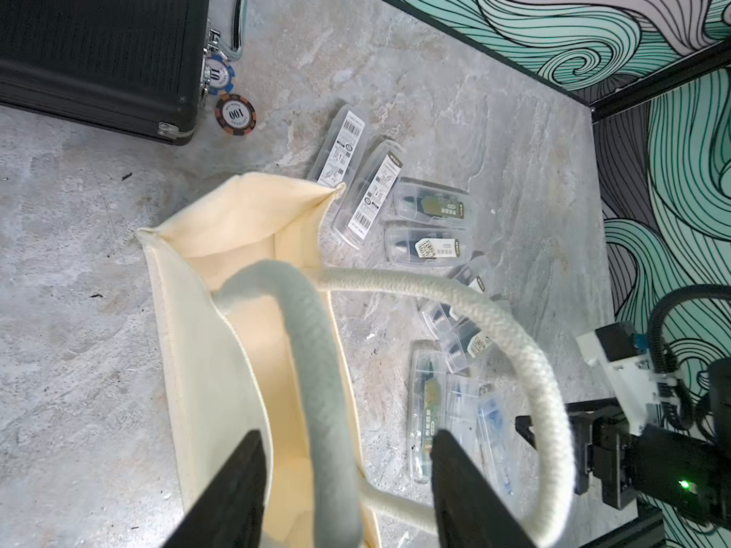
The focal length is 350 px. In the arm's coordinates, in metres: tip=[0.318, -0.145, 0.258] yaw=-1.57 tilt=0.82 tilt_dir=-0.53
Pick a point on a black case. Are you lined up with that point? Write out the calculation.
Black case: at (56, 21)
Going straight down, the gripper lands at: (216, 359)
Offset right in the image ≈ -0.132 m
Offset up in the image ≈ 0.227 m
Image right, in the arm's axes = (cos(yaw), sin(yaw)) = (cos(-1.57), sin(-1.57)) = (0.001, -1.000)
Image up, in the arm's axes = (-sin(yaw), cos(yaw)) = (1.000, 0.001)
Move = offset right × image right + offset up × image up = -0.132 × (0.001, -1.000) + 0.227 × (1.000, 0.001) = (0.227, 0.132) m
Goal = tip + move = (0.318, -0.145) + (0.227, 0.132) = (0.545, -0.013) m
Distance to move = √(0.227² + 0.132²) = 0.263 m
Lined up (within 0.02 m)? 0.263 ≥ 0.02, so no
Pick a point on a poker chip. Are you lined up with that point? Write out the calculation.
Poker chip: at (235, 112)
Going straight down, the gripper lands at: (216, 359)
Offset right in the image ≈ 0.002 m
Offset up in the image ≈ 0.229 m
Image right, in the arm's axes = (cos(yaw), sin(yaw)) = (cos(-1.57), sin(-1.57)) = (0.001, -1.000)
Image up, in the arm's axes = (-sin(yaw), cos(yaw)) = (1.000, 0.001)
Move = offset right × image right + offset up × image up = 0.002 × (0.001, -1.000) + 0.229 × (1.000, 0.001) = (0.229, -0.002) m
Goal = tip + move = (0.318, -0.145) + (0.229, -0.002) = (0.547, -0.147) m
Distance to move = √(0.229² + (-0.002)²) = 0.229 m
Lined up (within 0.02 m)? 0.229 ≥ 0.02, so no
